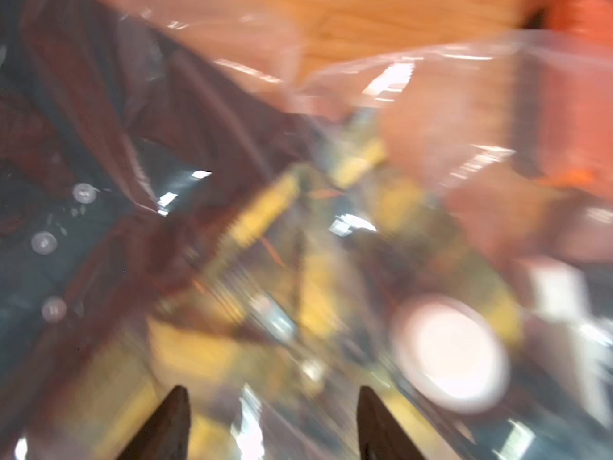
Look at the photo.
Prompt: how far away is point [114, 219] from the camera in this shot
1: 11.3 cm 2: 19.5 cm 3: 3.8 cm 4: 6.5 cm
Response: 2

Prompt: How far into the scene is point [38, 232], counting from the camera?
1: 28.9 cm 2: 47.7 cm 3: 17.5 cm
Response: 3

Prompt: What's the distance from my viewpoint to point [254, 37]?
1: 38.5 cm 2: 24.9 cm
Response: 2

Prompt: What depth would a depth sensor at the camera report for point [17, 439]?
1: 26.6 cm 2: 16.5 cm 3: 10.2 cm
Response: 2

